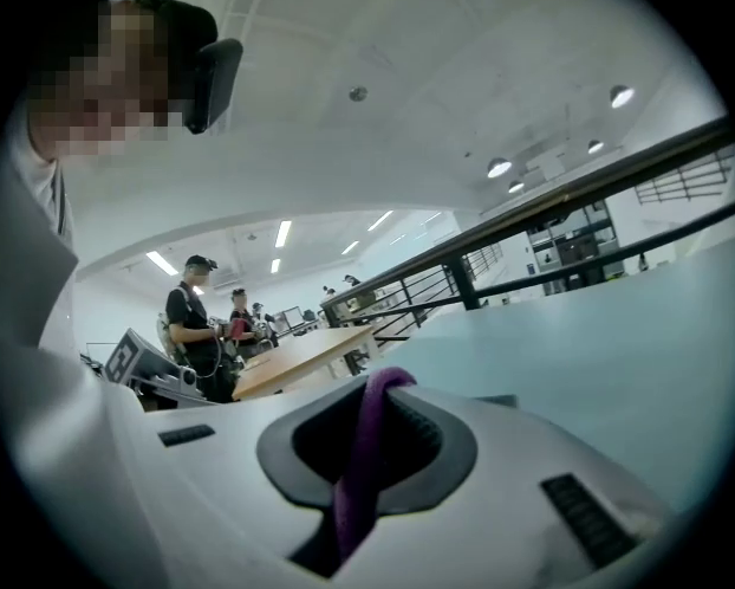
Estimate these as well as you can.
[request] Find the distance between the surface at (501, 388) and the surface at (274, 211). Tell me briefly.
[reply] From the surface at (501, 388) to the surface at (274, 211) it is 87.4 in.
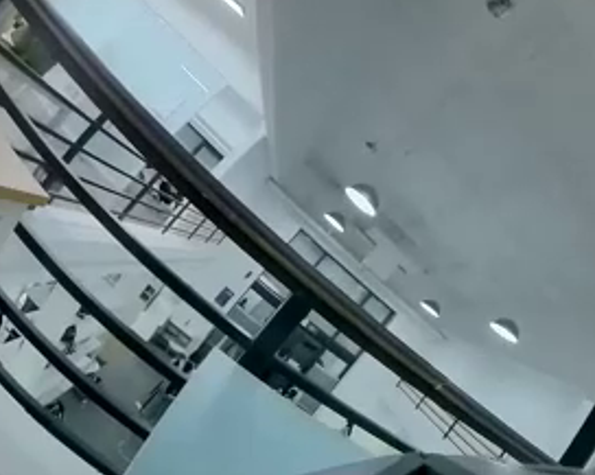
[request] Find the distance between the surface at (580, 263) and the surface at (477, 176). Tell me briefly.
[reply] From the surface at (580, 263) to the surface at (477, 176) it is 63.0 in.
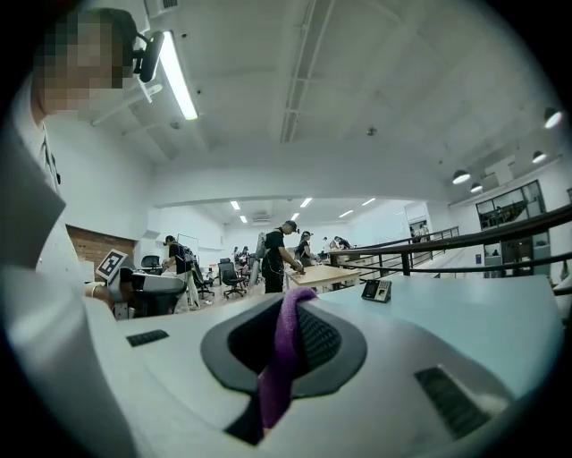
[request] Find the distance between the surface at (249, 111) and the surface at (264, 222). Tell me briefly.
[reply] From the surface at (249, 111) to the surface at (264, 222) it is 171.5 in.
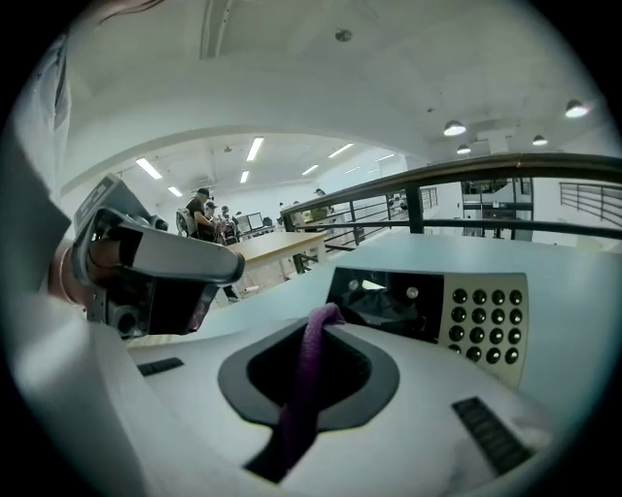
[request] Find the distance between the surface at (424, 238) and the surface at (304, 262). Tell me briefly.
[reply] From the surface at (424, 238) to the surface at (304, 262) it is 63.9 in.
